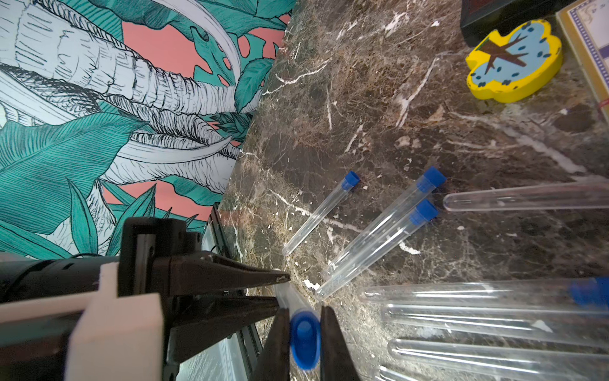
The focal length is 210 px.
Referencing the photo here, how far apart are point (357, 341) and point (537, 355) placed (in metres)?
0.130

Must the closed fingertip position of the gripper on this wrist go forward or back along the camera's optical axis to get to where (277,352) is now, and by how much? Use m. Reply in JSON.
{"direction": "back", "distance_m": 0.027}

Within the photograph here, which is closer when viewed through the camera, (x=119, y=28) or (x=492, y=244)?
(x=492, y=244)

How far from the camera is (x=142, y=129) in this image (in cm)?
54.6

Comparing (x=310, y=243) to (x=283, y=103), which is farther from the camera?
(x=283, y=103)

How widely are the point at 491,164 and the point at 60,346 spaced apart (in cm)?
23.8

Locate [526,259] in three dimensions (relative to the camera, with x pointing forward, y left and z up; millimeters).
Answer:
(136, -144, -38)

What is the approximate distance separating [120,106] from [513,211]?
0.716m

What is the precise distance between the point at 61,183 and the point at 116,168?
4.40 inches

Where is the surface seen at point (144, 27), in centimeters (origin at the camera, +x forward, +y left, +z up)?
(47.9, 35.5, 35.4)

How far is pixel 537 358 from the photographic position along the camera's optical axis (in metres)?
0.124

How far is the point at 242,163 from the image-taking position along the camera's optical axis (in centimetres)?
58.8

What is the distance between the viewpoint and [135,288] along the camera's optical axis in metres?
0.123

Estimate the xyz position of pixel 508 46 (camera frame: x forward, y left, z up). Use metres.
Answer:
(0.158, -0.153, 0.103)

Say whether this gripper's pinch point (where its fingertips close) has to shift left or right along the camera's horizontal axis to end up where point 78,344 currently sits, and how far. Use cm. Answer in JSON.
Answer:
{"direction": "left", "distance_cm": 5.6}

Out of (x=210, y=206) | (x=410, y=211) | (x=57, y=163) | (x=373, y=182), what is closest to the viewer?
(x=410, y=211)

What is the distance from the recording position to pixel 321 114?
0.350 m

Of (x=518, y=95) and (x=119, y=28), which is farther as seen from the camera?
(x=119, y=28)

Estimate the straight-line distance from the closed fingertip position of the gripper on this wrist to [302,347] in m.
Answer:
0.011

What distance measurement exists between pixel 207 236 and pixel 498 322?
681mm

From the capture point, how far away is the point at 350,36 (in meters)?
0.341

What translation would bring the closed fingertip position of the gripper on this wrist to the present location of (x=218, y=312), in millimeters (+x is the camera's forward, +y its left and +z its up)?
(40, 54, -19)

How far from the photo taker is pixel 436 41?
221 mm

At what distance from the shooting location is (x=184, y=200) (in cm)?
66.2

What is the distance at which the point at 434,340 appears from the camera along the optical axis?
16.3 centimetres

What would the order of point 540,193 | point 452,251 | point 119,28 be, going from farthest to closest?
point 119,28
point 452,251
point 540,193

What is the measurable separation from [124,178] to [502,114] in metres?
0.745
